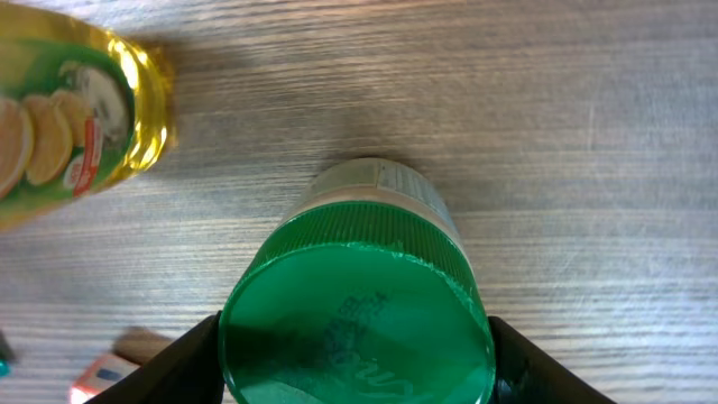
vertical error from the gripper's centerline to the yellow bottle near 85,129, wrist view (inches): up: 1.7
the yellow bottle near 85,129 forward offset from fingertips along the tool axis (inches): 1.6
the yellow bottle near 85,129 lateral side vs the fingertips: left
